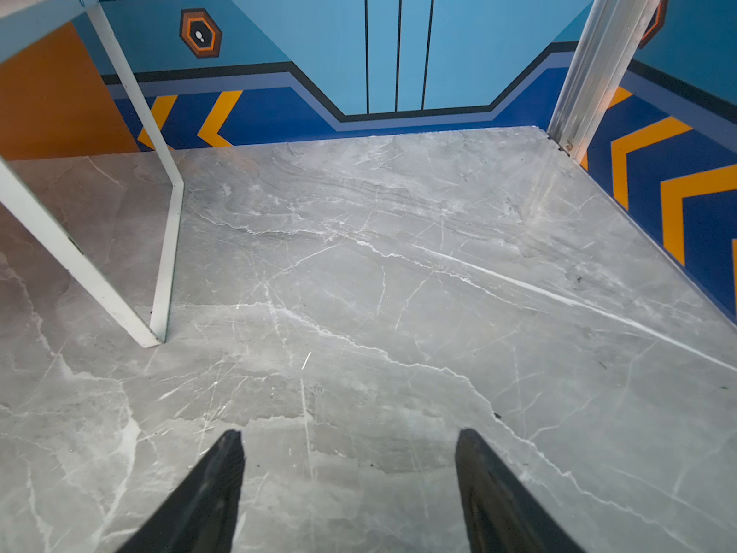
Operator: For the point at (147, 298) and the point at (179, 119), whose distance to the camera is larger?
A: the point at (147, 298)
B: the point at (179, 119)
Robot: B
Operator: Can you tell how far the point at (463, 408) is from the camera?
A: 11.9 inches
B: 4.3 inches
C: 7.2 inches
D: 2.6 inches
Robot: C
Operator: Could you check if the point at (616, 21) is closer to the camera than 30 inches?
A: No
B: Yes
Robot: B
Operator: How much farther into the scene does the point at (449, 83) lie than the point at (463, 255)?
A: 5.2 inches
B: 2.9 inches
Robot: A
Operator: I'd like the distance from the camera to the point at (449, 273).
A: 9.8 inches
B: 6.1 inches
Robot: A
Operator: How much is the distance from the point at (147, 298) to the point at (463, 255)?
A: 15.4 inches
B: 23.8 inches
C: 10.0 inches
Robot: C
